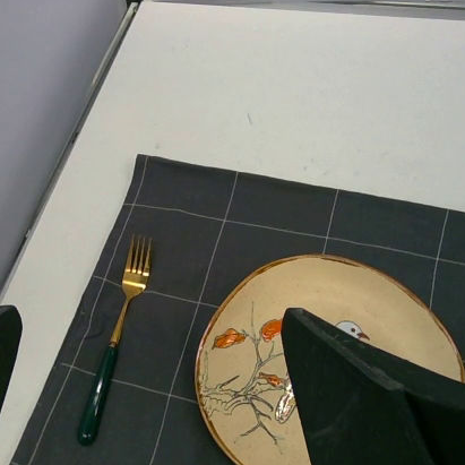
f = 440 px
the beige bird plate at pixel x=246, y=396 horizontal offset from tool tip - 6.9 cm right
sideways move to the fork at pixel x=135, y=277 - 2.6 cm left
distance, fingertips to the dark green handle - 25.4 cm
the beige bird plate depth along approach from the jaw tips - 6.3 cm
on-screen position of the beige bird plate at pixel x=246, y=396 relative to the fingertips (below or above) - below
